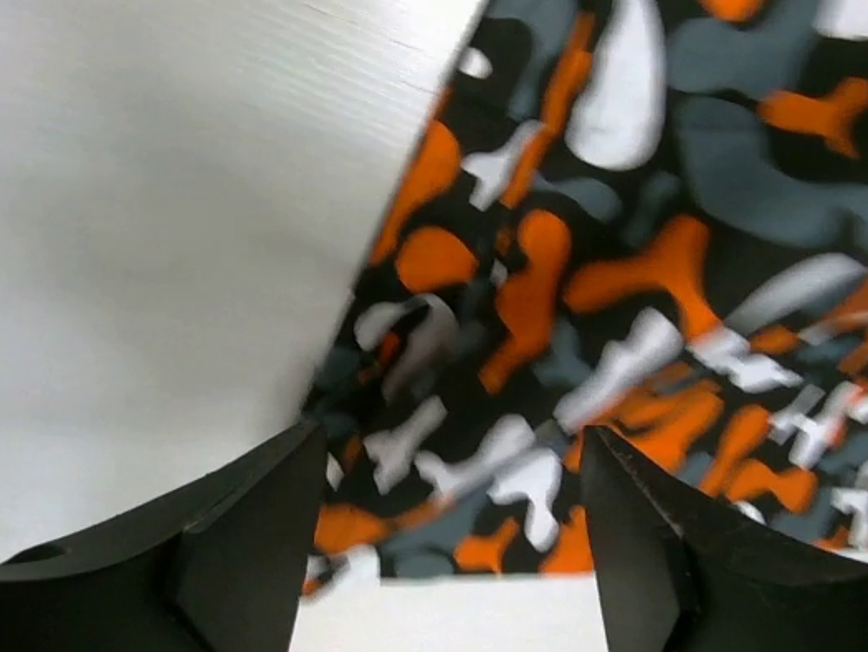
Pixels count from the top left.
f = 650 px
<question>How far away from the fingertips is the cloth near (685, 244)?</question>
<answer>The gap is 12.9 centimeters.</answer>
